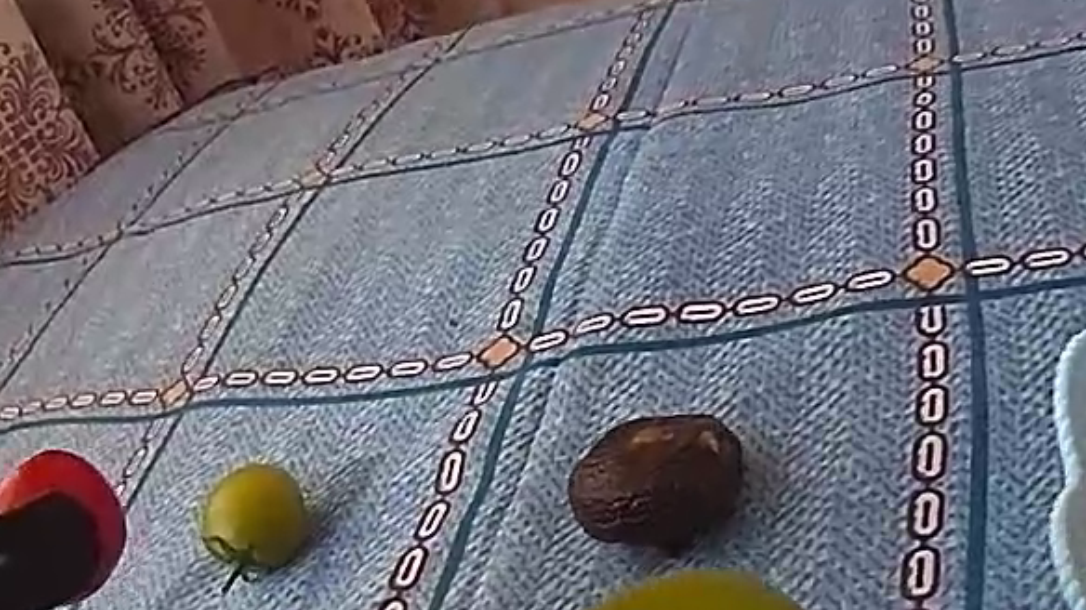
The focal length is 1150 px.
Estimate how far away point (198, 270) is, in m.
0.43
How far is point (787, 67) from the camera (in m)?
0.43
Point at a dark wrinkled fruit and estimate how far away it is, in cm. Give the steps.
Position in the image: (657, 482)
Edge pixels: (569, 484), (741, 484)
Size in the image = 741 − 569 = 172 px
Actual size ≈ 3.7 cm
Distance = focal length × actual size / size in the image = 1150 × 3.7 / 172 = 24.7 cm
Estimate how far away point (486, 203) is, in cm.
40.6
